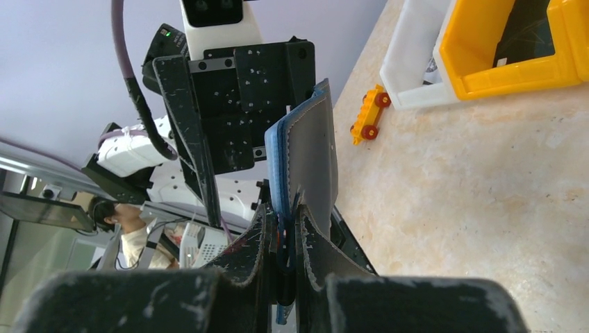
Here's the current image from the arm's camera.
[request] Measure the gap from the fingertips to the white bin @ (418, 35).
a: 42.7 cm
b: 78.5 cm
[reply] a
